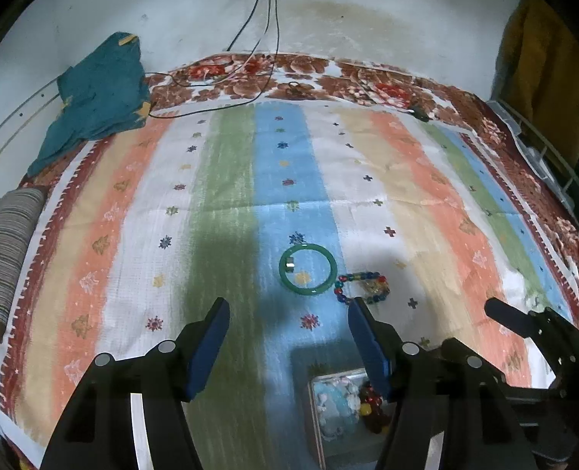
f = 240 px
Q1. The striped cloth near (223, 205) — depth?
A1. I'd say 34.8 cm.

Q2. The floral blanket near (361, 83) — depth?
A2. I'd say 68.3 cm.

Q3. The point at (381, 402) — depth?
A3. I'd say 19.3 cm.

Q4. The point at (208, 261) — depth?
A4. I'd say 28.8 cm.

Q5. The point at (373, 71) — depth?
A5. I'd say 71.6 cm.

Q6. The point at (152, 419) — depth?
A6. I'd say 3.7 cm.

